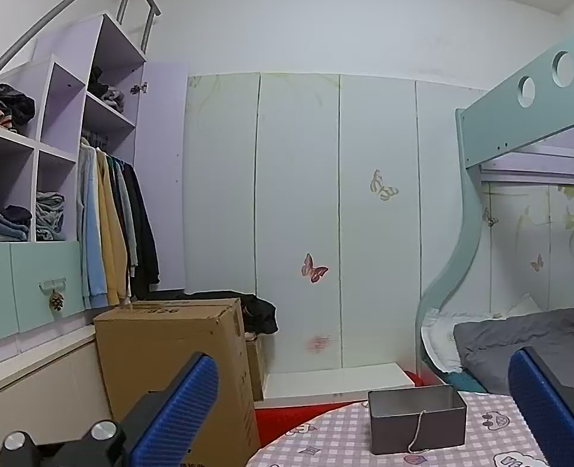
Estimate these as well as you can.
Query: How much farther from the viewer is point (288, 24) than the grey box at (417, 420)? (in m) Tell me briefly.
Result: 1.32 meters.
Query: Give me the range from the camera to point (285, 229). (in m) Tell me briefly.
Result: Point (285, 229) sits about 1.71 meters away.
Query: Work out how far point (387, 189) is from the camera's viewpoint. (in m) Tell me briefly.
Result: About 1.70 meters.
Query: Is it more than 3.9 meters from the camera to point (407, 306)? Yes or no?
Result: no
Query: Let me know the depth of point (380, 206). (in m) Tell me briefly.
Result: Somewhere near 1.70 meters.
Query: Any idea how far point (387, 189) is from the grey box at (417, 420)? (in m) Tell me briefly.
Result: Best guess: 1.38 meters.
Query: Report the point-to-point distance between point (288, 24) and point (366, 248). (in m) Tell me briefly.
Result: They're about 1.26 meters apart.
Query: Camera-to-point (562, 12) range? (in m) Tell me briefly.
Result: Close to 1.67 meters.
